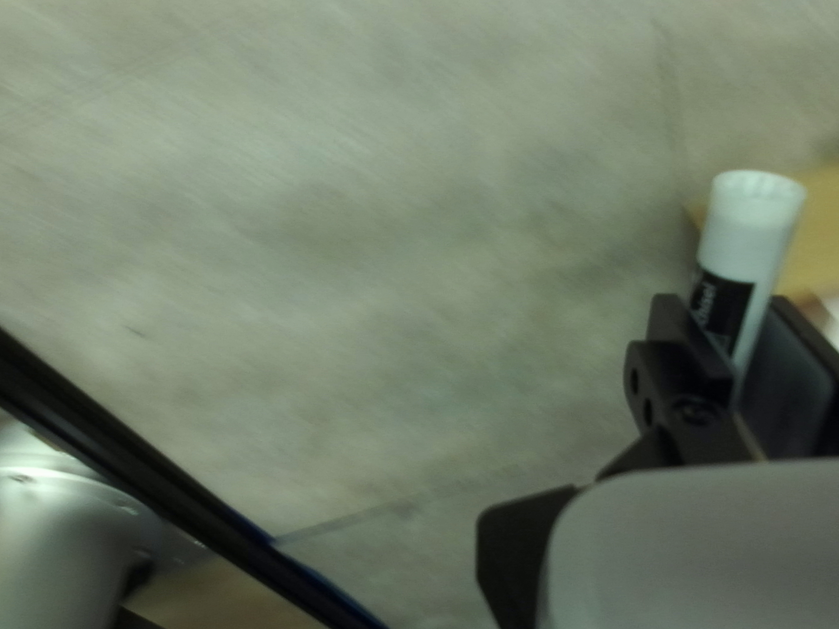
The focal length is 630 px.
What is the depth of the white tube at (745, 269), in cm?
13.7
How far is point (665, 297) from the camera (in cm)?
15.2
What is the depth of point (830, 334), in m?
0.269
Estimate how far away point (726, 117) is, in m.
0.246
